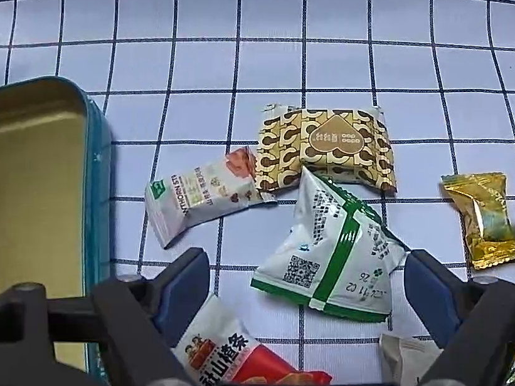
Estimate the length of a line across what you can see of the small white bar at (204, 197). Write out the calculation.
True size ≈ 2.7 cm
Opposite edges: (193, 169), (214, 219)
Size in the image = √((214 − 193)² + (219 − 169)²) = 54 px
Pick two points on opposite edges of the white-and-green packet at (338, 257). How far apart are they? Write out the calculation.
True size ≈ 4.8 cm
Opposite edges: (289, 233), (391, 283)
Size in the image = √((391 − 289)² + (283 − 233)²) = 114 px
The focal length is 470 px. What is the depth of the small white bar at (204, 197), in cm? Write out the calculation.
Distance from the camera = focal length × true size ÷ size in the image = 470 × 2.7 ÷ 54 = 23.5 cm
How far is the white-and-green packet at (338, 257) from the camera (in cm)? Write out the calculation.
Distance from the camera = focal length × true size ÷ size in the image = 470 × 4.8 ÷ 114 = 19.8 cm
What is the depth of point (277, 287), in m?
0.185
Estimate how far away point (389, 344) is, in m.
0.184
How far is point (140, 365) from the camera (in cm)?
6.1
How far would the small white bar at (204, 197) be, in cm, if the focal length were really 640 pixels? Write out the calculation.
Distance from the camera = focal length × true size ÷ size in the image = 640 × 2.7 ÷ 54 = 32.0 cm
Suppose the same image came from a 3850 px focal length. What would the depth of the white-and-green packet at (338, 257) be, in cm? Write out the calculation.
Distance from the camera = focal length × true size ÷ size in the image = 3850 × 4.8 ÷ 114 = 162.1 cm
